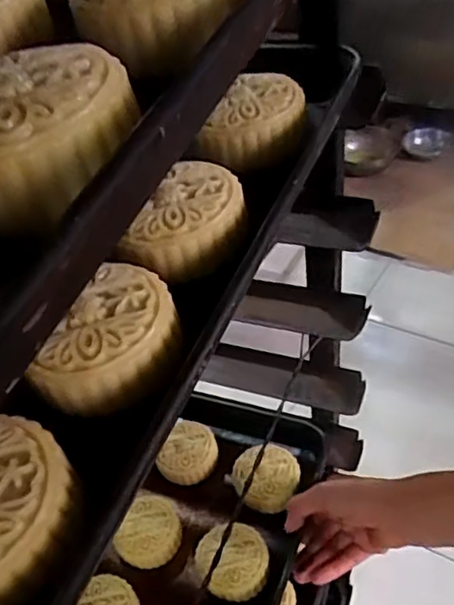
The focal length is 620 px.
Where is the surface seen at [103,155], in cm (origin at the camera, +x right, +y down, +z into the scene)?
(-3.4, -4.0, 17.0)

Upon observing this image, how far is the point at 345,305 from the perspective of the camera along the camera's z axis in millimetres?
521

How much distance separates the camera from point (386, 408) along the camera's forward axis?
1.61 meters

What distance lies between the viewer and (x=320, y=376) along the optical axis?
602 millimetres

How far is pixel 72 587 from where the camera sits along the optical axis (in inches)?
6.76

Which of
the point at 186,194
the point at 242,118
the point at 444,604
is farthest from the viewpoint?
the point at 444,604

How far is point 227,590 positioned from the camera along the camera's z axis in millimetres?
535

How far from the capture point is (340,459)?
2.134ft

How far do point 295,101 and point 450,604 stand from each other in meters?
1.18

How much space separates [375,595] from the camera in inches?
47.50

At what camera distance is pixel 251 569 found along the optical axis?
0.54 m

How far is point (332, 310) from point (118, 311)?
314 mm

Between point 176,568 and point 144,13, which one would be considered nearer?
point 144,13

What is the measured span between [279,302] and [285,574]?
262mm

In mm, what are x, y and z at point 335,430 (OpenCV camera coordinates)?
(115, 136, 655)

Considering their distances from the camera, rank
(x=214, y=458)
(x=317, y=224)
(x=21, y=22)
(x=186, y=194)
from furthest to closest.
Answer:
(x=214, y=458) > (x=317, y=224) > (x=186, y=194) > (x=21, y=22)

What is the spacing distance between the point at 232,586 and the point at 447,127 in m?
2.35

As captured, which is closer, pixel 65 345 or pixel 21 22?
pixel 65 345

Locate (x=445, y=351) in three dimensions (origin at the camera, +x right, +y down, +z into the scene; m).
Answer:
(0.591, 0.136, 1.710)

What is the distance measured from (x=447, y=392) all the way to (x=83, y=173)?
1.60 meters

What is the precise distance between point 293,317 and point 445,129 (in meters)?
2.23

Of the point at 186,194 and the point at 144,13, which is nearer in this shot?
the point at 144,13

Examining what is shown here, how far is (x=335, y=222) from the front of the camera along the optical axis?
47.0 cm
